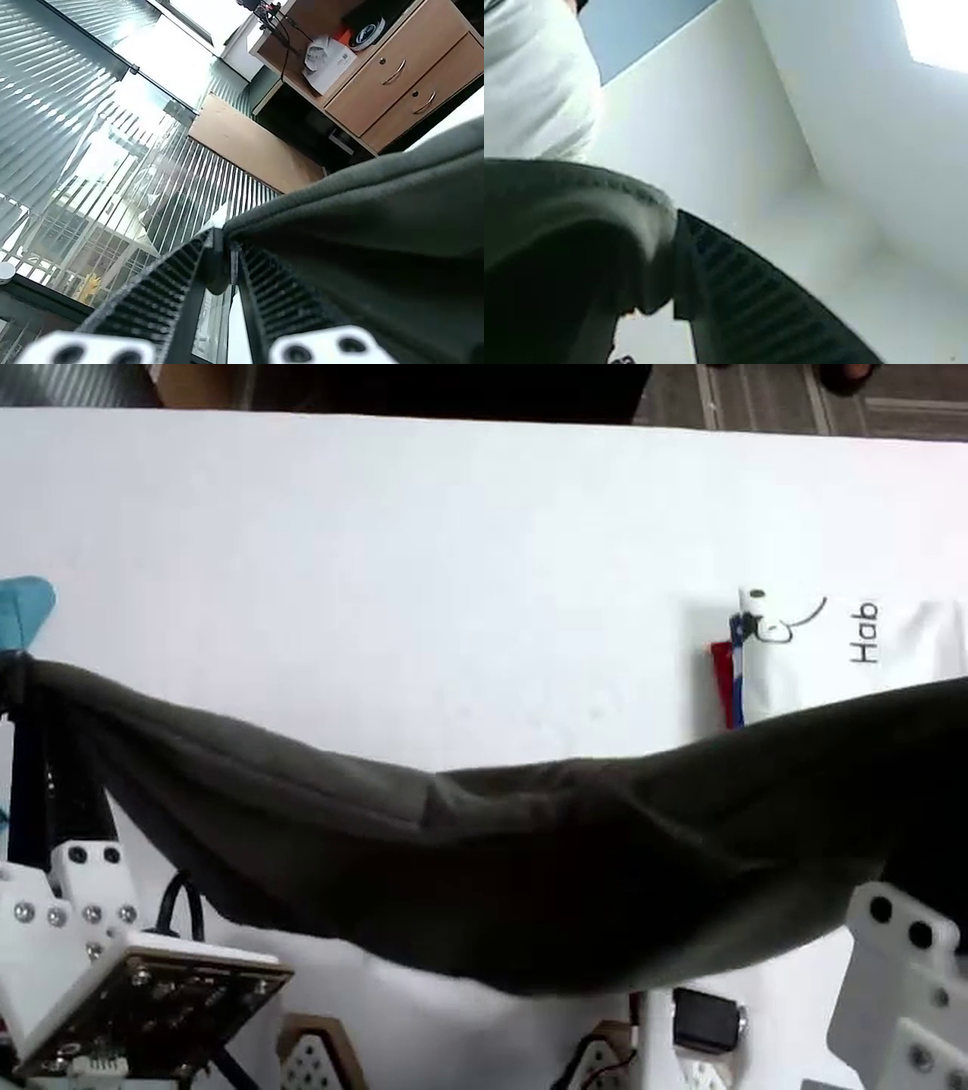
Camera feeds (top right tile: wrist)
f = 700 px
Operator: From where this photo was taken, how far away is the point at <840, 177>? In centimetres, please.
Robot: 352.1 centimetres
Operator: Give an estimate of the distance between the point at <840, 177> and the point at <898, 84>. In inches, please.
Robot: 35.2 inches
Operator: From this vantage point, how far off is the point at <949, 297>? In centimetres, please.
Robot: 324.5 centimetres
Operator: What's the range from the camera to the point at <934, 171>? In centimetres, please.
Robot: 287.7 centimetres
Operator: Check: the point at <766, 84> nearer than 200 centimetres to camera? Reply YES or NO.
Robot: NO
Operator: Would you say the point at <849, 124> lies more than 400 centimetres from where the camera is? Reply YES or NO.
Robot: NO
